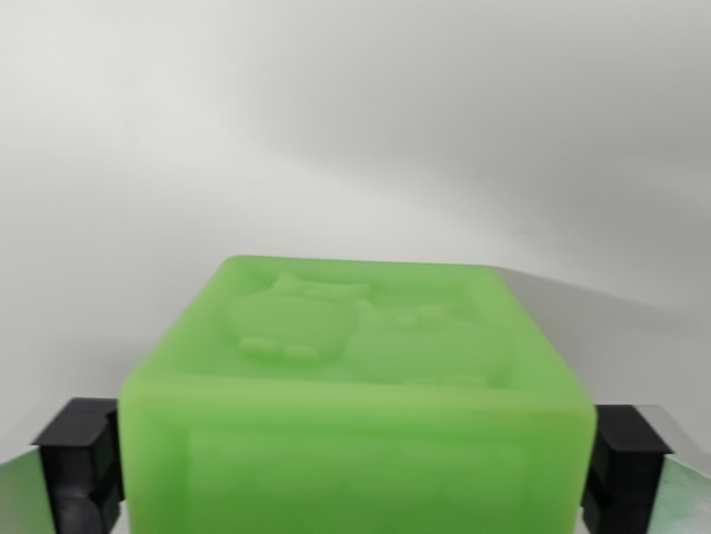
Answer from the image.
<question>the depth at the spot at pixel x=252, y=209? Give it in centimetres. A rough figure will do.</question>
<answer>about 11 cm</answer>
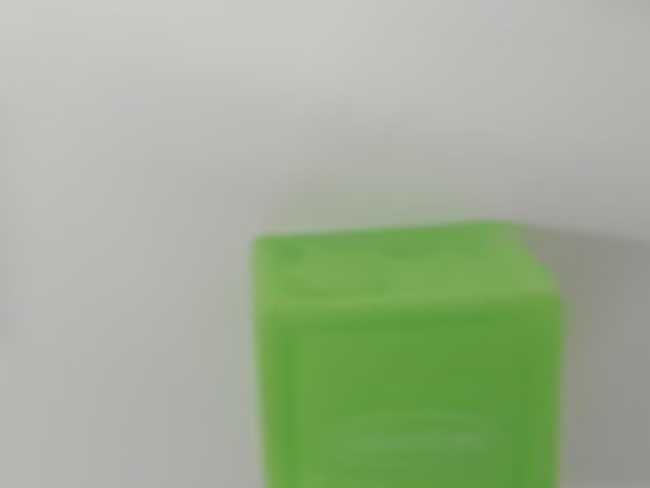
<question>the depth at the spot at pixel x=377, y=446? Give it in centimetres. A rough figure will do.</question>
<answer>about 21 cm</answer>
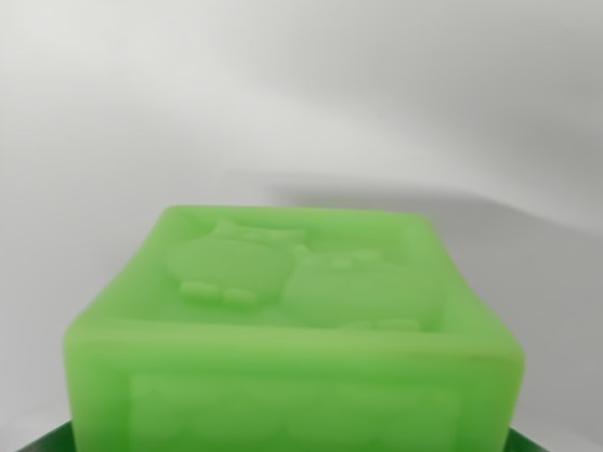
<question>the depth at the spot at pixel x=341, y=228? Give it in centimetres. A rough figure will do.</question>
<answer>about 10 cm</answer>
